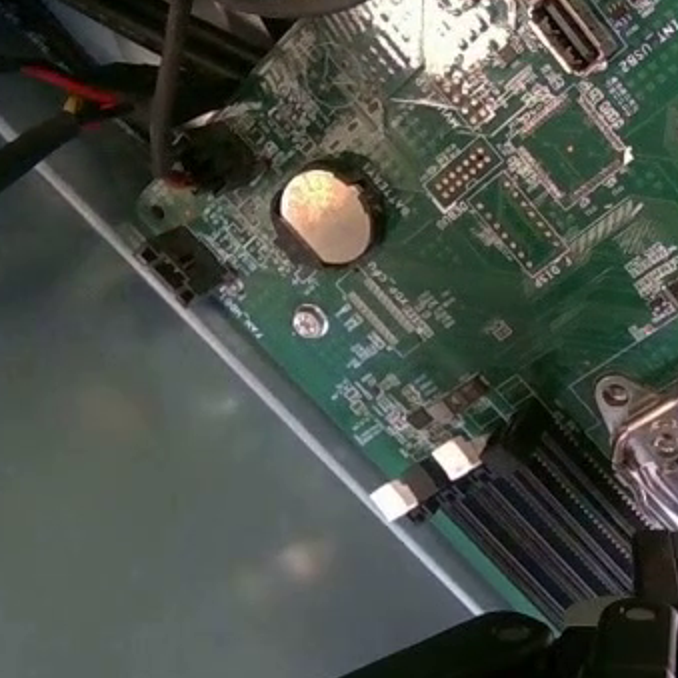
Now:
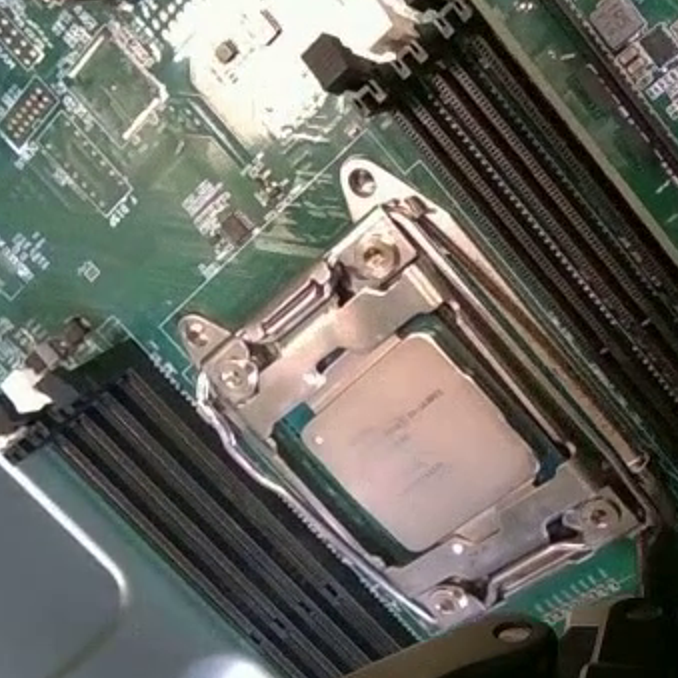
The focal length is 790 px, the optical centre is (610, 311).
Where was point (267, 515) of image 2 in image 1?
hidden
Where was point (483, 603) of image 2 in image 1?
out of view
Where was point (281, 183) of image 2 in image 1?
out of view
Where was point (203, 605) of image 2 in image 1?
hidden
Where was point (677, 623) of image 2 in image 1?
on the gripper
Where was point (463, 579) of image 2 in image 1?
out of view
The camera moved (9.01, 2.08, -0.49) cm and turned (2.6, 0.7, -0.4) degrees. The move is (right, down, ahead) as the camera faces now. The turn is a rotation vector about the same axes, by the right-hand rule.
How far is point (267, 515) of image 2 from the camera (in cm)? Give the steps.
Match in image 1: hidden, so can't triangulate
Depth by eye ≈ 18.7 cm
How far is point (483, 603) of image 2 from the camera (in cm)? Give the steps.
Match in image 1: out of view, so can't triangulate
Depth by eye ≈ 18.0 cm
